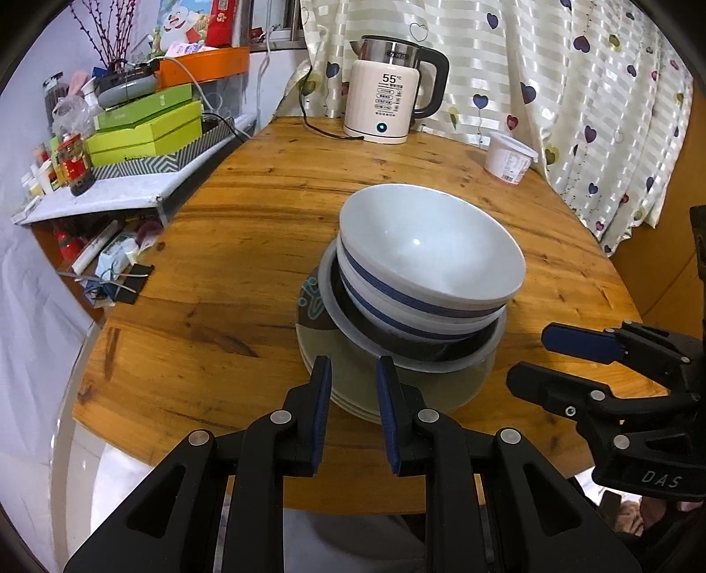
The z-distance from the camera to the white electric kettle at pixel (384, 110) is 44.2 cm.
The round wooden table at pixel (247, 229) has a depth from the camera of 27.8 cm.
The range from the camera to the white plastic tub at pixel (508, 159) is 43.2 cm.
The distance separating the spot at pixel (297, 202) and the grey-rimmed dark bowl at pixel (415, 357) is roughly 25.2 cm.
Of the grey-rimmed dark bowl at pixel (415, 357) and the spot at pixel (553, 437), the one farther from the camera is the spot at pixel (553, 437).
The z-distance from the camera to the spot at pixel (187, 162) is 38.4 cm.
